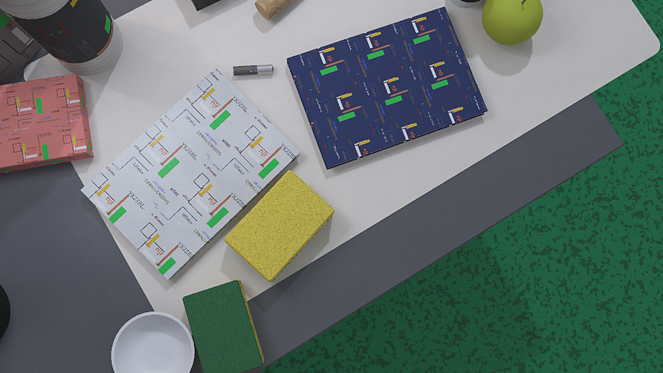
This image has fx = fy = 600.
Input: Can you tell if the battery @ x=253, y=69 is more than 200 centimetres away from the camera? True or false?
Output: False.
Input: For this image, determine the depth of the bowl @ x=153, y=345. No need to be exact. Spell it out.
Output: Sixty-three centimetres.
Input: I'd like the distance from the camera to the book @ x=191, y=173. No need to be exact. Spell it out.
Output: Sixty-five centimetres.
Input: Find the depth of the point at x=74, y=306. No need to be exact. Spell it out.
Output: Sixty-four centimetres.
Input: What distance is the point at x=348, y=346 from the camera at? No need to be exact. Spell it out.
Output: One hundred twenty-seven centimetres.
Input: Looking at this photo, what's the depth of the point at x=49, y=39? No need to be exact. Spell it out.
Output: Fifty-seven centimetres.
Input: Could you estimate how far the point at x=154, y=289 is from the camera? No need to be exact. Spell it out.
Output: Sixty-four centimetres.
